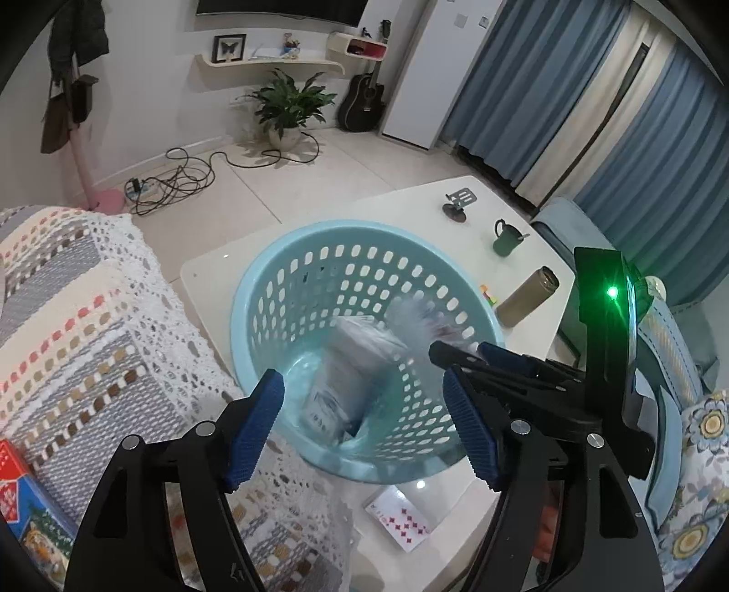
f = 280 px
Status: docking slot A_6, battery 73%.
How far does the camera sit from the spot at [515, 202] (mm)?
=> Around 2253 mm
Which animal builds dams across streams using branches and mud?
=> A beaver
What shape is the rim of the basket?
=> The rim of the basket is round.
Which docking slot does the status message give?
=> Slot A_6
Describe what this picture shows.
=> A black gripper is held over a light blue basket with packets inside, in a living room with a white table, a patterned cover, a potted plant and blue curtains.
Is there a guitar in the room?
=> Yes, a dark guitar is standing near the far wall.
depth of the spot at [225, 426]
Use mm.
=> Around 74 mm
